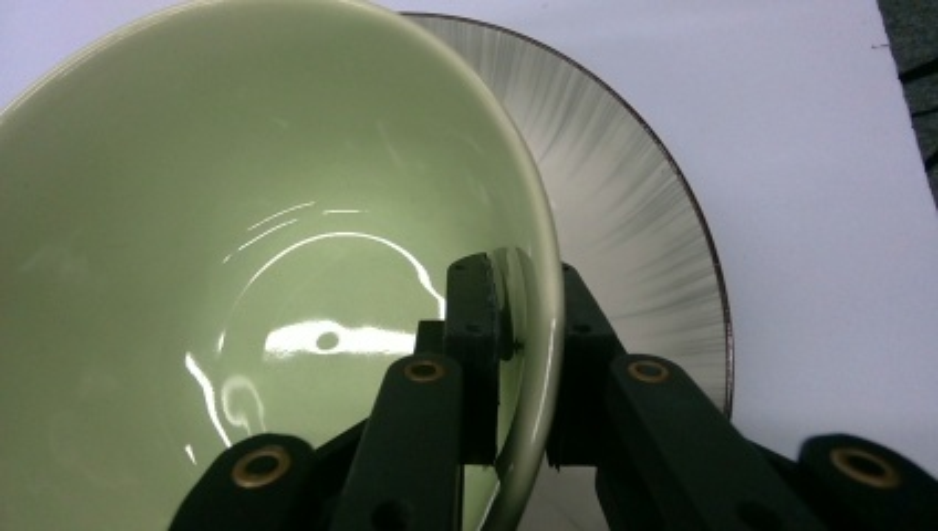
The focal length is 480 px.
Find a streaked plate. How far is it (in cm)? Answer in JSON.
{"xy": [647, 237], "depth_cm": 11.3}
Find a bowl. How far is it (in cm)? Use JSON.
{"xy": [222, 275], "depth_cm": 12.1}
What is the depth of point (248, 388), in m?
0.12
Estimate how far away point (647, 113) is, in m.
0.14
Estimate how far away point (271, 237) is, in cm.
12.4
